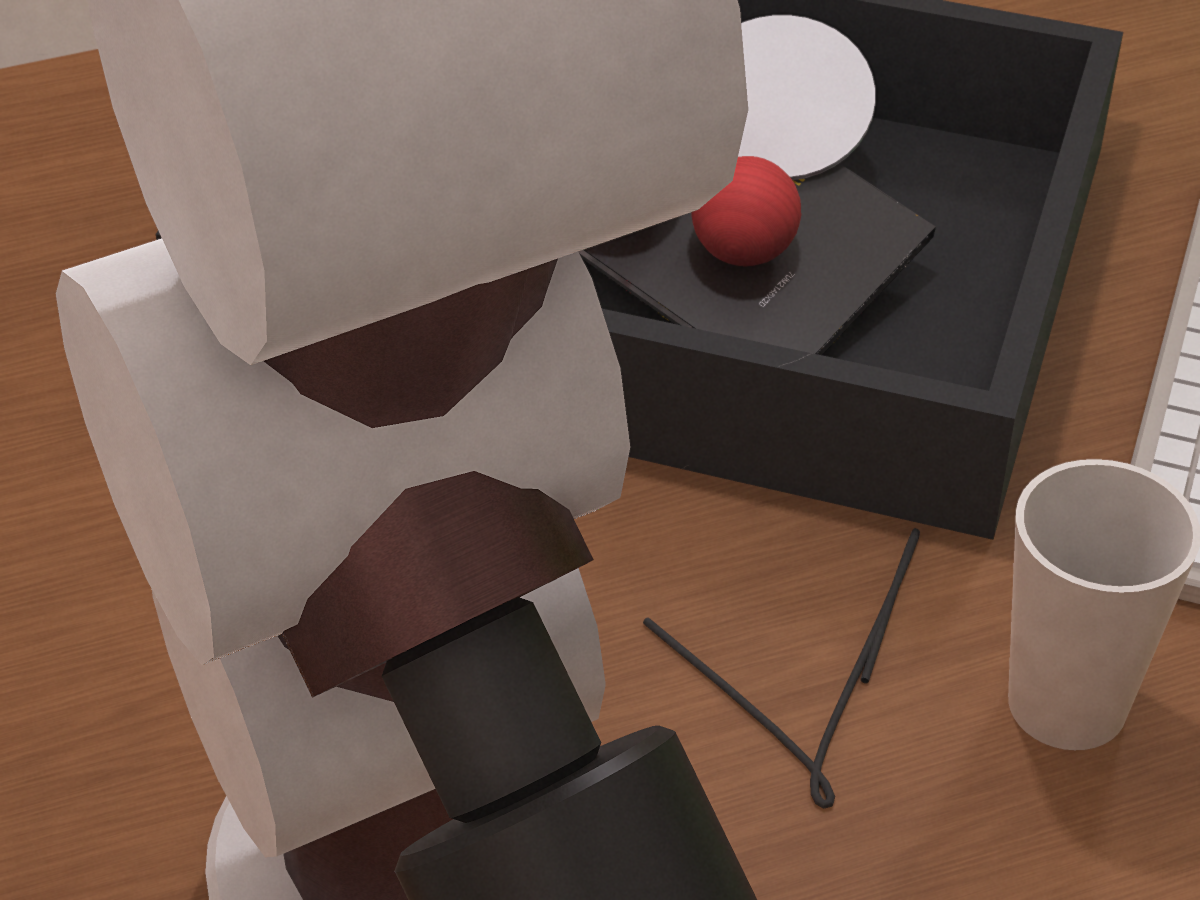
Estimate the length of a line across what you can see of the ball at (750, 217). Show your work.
Physical size: about 5.0 cm
Endpoints: (717, 257), (786, 174)
Size in pixels = sqrt((786 - 717)^2 + (257 - 174)^2) = 108 px
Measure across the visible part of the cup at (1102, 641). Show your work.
Physical size: about 12.1 cm
Endpoints: (1098, 745), (1110, 460)
Size in pixels = sqrt((1110 - 1098)^2 + (745 - 460)^2) = 285 px
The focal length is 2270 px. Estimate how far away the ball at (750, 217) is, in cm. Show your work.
Depth = focal length * physical size / size in pixels = 2270 * 5.0 / 108 = 105.1 cm
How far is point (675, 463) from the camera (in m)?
1.041
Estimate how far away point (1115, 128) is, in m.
1.226
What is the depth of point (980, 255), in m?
1.146
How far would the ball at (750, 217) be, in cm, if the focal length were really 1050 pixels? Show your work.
Depth = focal length * physical size / size in pixels = 1050 * 5.0 / 108 = 48.6 cm
